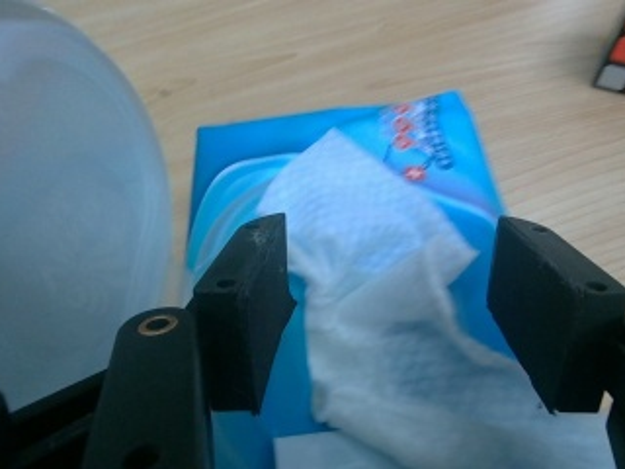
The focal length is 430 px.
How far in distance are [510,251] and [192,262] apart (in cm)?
9.0

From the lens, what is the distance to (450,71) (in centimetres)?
27.4

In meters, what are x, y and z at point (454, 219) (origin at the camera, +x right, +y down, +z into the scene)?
(0.046, -0.005, 0.133)

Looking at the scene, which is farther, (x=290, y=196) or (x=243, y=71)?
(x=243, y=71)

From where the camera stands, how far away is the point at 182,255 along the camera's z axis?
8.88 inches

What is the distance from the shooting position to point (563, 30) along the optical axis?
28.2 cm

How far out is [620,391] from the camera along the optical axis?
0.066m

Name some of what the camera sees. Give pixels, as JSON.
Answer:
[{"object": "white tissue", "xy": [377, 294]}]

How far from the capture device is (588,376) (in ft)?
0.231

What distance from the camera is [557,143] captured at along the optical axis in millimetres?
229

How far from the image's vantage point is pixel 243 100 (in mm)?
283

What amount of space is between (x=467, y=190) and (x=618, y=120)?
0.166m

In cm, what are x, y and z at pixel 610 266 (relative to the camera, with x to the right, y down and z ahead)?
(14.0, 1.5, 18.6)

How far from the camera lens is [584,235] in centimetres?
19.7

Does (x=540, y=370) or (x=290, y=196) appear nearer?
(x=540, y=370)

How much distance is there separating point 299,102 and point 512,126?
5.22 inches

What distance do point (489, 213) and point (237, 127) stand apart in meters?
0.102

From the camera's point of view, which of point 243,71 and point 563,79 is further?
point 243,71
